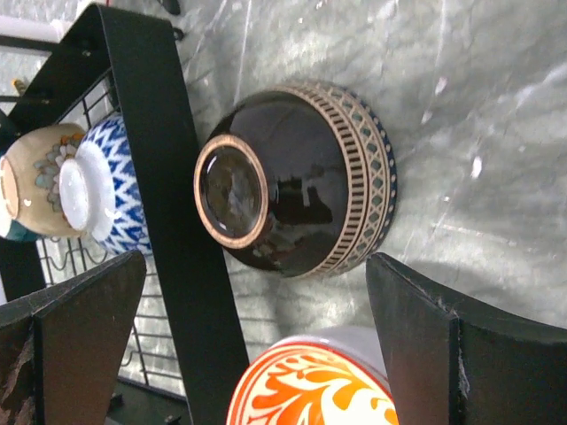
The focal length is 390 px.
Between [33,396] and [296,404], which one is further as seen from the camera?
[296,404]

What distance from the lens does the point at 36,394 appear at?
0.080 m

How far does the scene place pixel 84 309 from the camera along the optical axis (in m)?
0.101

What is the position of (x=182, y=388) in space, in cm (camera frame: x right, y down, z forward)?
(-9.2, 15.8, 34.2)

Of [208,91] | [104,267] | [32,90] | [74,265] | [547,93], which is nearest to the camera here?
[104,267]

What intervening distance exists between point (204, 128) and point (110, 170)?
0.244ft

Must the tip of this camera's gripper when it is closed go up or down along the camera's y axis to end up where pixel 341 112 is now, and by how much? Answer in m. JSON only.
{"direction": "up", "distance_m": 0.064}

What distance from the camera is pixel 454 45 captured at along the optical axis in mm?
164

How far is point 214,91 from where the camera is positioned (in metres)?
0.267

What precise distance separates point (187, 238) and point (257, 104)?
0.302 feet

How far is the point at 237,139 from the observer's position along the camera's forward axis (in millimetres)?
171

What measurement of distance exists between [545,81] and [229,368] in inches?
8.42

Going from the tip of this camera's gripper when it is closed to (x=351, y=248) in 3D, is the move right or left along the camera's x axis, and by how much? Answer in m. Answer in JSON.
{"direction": "right", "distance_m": 0.043}

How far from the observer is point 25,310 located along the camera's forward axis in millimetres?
85

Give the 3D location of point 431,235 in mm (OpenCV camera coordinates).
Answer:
(69, 11, 182)

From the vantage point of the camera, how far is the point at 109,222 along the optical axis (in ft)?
0.807

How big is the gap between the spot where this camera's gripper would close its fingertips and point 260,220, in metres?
0.025

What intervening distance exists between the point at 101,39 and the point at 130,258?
0.634 feet

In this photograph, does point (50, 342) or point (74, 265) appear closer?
point (50, 342)

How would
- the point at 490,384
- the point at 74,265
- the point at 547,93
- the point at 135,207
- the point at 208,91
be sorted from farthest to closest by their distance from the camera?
the point at 74,265, the point at 208,91, the point at 135,207, the point at 547,93, the point at 490,384

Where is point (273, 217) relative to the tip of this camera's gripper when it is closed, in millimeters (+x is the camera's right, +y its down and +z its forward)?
(6, -16, 19)

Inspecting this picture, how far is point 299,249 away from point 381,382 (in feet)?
0.211

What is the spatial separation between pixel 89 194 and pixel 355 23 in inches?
7.28

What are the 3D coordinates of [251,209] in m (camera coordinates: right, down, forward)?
(-0.015, -0.001, 0.174)

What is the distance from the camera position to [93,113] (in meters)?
0.365

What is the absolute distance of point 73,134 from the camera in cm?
34.0

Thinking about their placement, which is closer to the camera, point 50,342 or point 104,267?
point 50,342
